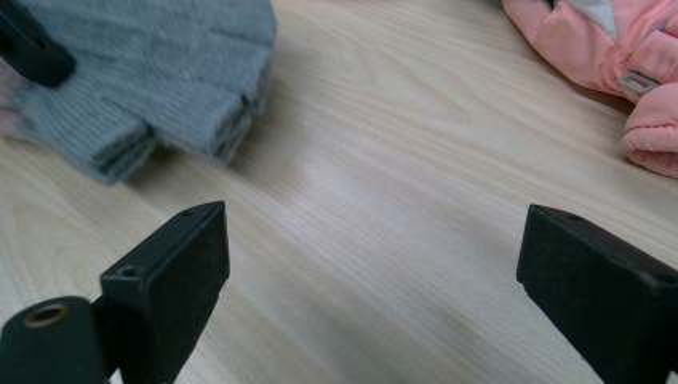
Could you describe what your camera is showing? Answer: I'm looking at a pale wood-grain surface, with my two black gripper jaws at the lower left and lower right. A grey ribbed knit item lies at the upper left, next to part of a black object, and a puffy pink fabric item with a small buckle is at the upper right.
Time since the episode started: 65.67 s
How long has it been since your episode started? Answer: It has been 65.67 s since the episode started.
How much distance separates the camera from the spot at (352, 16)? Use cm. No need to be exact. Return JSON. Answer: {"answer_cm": 23}
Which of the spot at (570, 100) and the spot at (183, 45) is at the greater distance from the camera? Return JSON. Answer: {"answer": "spot at (570, 100)"}
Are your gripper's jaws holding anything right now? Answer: No, they're empty.
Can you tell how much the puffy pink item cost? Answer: No, I can't tell its price from a photo.
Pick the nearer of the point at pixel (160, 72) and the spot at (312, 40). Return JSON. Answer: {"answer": "point at pixel (160, 72)"}
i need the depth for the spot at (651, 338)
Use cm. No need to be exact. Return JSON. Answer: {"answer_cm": 6}
